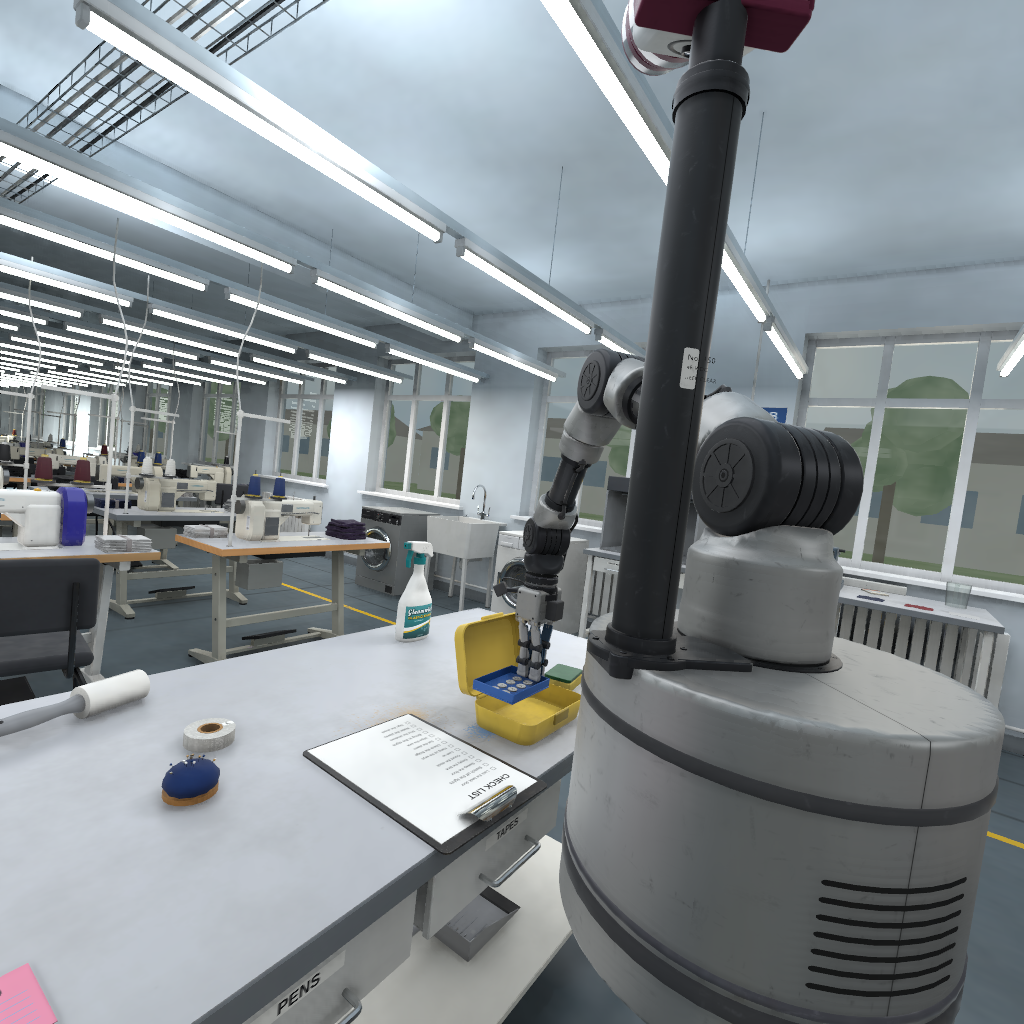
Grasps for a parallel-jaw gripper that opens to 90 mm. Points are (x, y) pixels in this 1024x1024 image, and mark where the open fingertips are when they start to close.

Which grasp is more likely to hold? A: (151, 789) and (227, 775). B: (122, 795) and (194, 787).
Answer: A

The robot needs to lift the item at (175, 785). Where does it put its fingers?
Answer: [[155, 790], [224, 781]]

